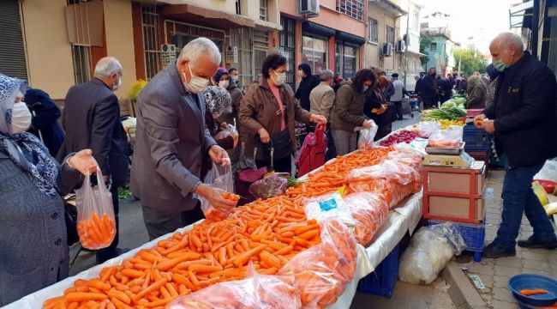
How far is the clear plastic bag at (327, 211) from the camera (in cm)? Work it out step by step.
Edges: (304, 212), (355, 220)
Real span ≈ 36.4 cm
Span in the image = sqrt((355 - 304)^2 + (220 - 212)^2) = 52 px
Focal length ≈ 400 px
Distance = focal length * real span / span in the image = 400 * 36.4 / 52 = 280.0 cm
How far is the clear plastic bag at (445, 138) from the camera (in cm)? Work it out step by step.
Edges: (428, 137), (462, 137)
Real span ≈ 35.5 cm
Span in the image = 462 - 428 = 34 px
Distance = focal length * real span / span in the image = 400 * 35.5 / 34 = 417.6 cm
